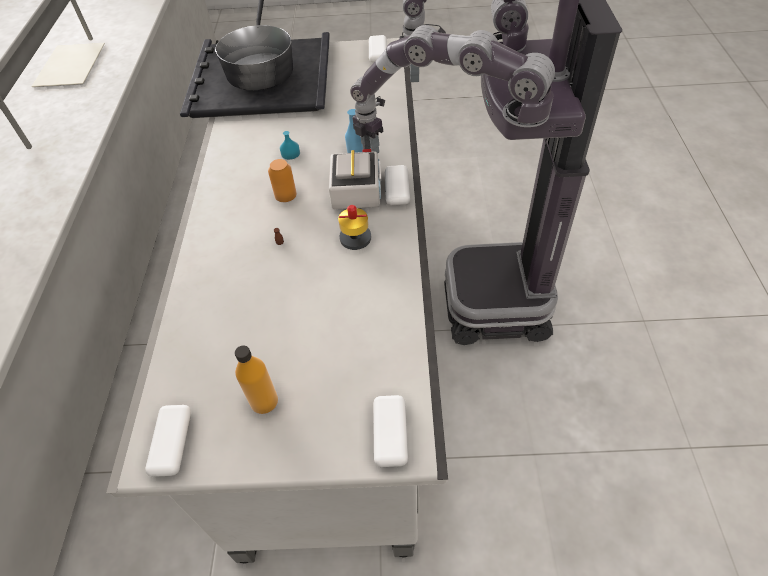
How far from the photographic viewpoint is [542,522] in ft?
6.87

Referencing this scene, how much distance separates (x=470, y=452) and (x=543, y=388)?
1.400ft

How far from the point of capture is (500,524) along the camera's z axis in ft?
6.88

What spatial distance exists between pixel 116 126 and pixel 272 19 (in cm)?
238.7

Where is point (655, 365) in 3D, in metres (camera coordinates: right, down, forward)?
(1.153, 0.329, 2.468)

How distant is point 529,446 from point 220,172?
61.34 inches

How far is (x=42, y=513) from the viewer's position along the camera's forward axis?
76.32 inches

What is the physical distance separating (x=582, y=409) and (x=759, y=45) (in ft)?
10.50

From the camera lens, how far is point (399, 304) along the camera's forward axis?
1661mm

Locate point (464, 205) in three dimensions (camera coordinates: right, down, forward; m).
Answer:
(0.434, -0.444, 3.130)

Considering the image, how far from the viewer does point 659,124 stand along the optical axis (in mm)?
3480

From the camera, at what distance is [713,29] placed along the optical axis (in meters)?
4.12

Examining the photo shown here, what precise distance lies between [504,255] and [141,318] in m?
1.72

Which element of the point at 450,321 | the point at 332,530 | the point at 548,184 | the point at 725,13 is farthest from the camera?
the point at 725,13

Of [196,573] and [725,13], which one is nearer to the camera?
[196,573]

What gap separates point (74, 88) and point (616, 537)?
9.565 feet

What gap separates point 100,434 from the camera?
239.5cm

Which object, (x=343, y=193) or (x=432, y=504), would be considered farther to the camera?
(x=432, y=504)

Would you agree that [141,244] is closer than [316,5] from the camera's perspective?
Yes

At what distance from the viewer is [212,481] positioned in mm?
1365

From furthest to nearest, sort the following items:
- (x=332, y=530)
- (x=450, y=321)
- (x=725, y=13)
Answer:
(x=725, y=13), (x=450, y=321), (x=332, y=530)

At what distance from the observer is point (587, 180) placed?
10.516 feet

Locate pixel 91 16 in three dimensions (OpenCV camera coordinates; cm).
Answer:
(-154.6, -143.5, 307.1)
